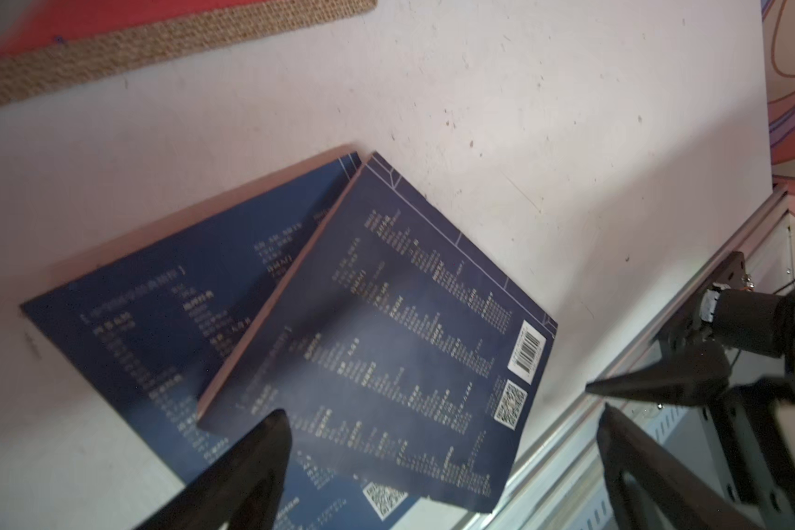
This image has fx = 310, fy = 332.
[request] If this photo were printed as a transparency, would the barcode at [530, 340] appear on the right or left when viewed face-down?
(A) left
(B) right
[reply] A
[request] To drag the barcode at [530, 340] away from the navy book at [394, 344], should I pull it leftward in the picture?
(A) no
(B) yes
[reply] A
